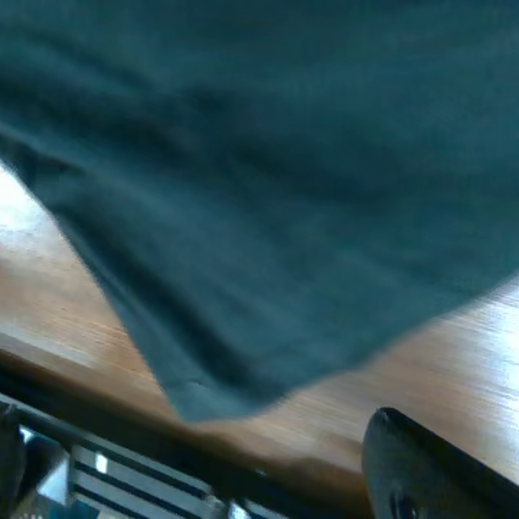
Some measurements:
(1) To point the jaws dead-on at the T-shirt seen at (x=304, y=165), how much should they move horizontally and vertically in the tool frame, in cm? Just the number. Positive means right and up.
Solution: 4.2, 2.9
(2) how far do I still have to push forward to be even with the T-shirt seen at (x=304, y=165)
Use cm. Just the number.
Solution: 10.7
